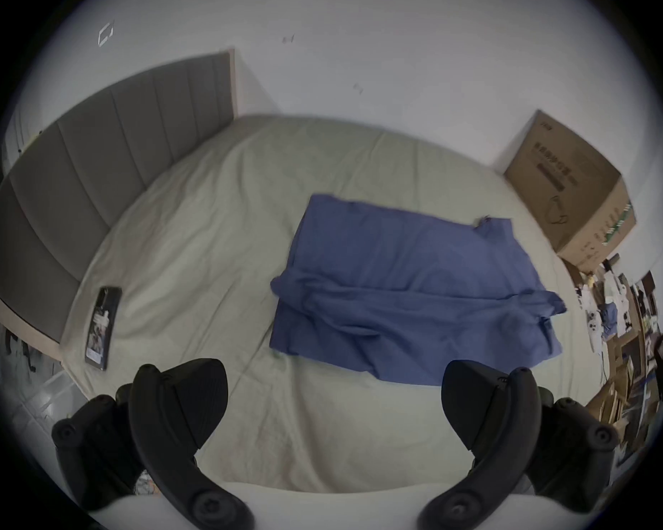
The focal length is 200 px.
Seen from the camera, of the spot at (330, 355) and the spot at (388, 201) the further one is the spot at (388, 201).
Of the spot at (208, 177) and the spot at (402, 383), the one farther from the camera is the spot at (208, 177).
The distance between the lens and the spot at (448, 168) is 24.6 inches.
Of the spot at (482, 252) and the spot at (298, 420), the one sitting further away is the spot at (482, 252).
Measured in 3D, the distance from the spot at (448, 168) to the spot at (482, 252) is 16.4 inches.
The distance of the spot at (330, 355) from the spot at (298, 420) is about 3.6 inches.
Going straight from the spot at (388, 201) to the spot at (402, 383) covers 14.5 inches.
